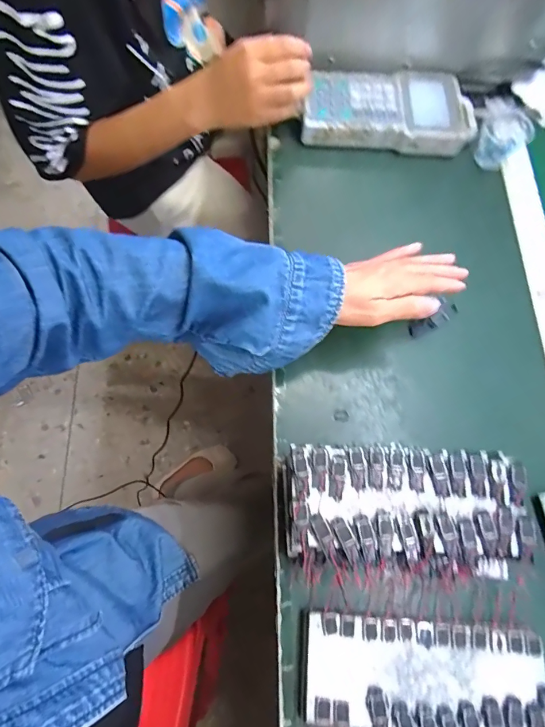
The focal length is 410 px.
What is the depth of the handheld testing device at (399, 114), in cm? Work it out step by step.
Endpoints: (303, 107), (475, 120)
Real size ≈ 22.3 cm
Size in pixels = √((475 - 303)² + (120 - 107)²) = 172 px
Distance = focal length · real size / size in pixels = 410 · 22.3 / 172 = 53.2 cm
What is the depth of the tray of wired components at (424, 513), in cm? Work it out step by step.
Endpoints: (284, 505), (532, 520)
Real size ≈ 22.4 cm
Size in pixels = √((532 - 284)² + (520 - 505)²) = 248 px
Distance = focal length · real size / size in pixels = 410 · 22.4 / 248 = 37.0 cm
